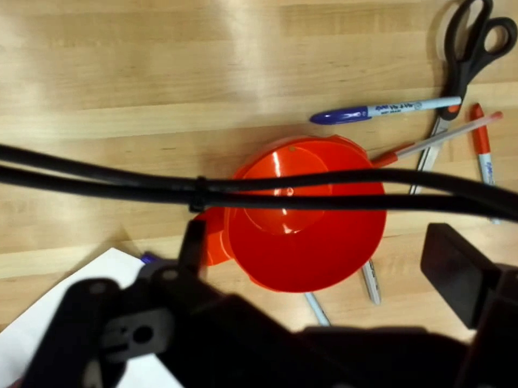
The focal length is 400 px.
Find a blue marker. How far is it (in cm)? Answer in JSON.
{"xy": [388, 109], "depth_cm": 38.0}
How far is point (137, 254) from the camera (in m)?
0.406
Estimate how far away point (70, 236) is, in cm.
38.9
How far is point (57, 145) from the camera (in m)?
0.360
